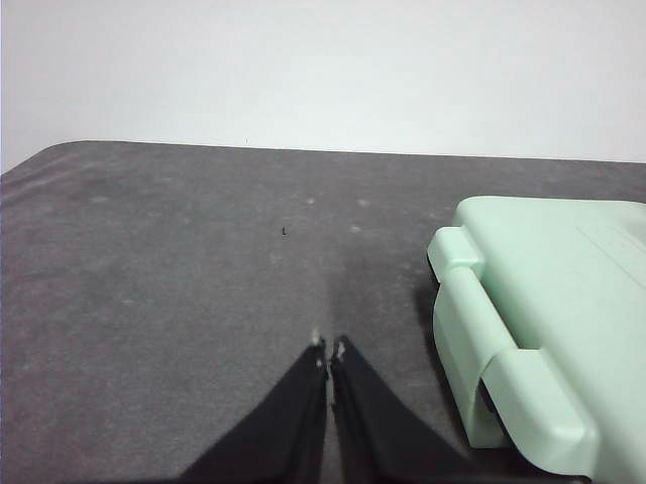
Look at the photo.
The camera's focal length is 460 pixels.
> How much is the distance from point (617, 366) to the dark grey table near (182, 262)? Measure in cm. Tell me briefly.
Around 32.8 centimetres.
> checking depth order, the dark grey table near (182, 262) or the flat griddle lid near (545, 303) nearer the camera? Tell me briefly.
That would be the flat griddle lid.
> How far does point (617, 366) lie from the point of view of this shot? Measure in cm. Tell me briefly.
Looks like 19.2 centimetres.
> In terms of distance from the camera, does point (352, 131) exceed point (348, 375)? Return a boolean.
true
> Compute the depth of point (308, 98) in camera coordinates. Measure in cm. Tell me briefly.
The camera is 67.0 centimetres from point (308, 98).
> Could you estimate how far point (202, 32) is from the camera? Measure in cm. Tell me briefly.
62.0 centimetres or so.
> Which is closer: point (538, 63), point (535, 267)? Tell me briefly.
That's point (535, 267).
